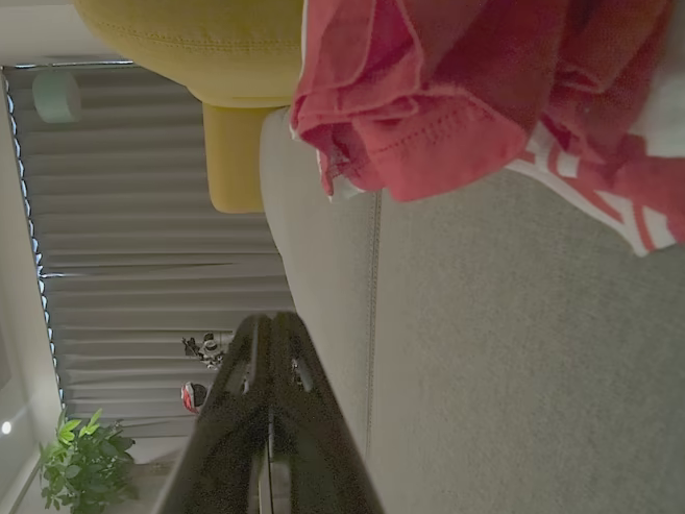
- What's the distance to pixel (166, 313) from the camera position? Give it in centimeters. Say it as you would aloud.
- Three hundred eighty-eight centimetres
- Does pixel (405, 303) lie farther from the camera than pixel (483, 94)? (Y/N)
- Y
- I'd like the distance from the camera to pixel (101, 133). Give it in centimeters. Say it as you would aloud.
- Three hundred fifty centimetres
